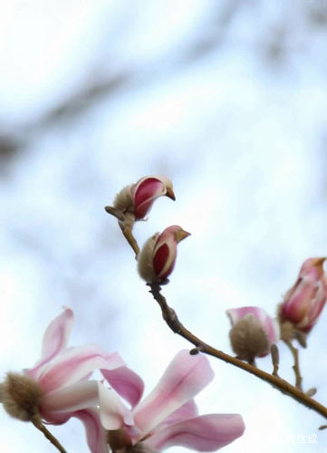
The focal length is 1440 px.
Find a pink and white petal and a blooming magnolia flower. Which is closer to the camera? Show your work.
Pink and white petal: pixel (76, 366), depth ≈ 85.6 cm
Blooming magnolia flower: pixel (140, 197), depth ≈ 97.6 cm
Comparison: 85.6 < 97.6
Answer: pink and white petal
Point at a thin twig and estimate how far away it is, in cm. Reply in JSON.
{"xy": [295, 364], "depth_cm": 88.2}
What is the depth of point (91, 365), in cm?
84.9
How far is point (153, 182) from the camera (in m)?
0.975
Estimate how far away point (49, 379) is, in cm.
86.3
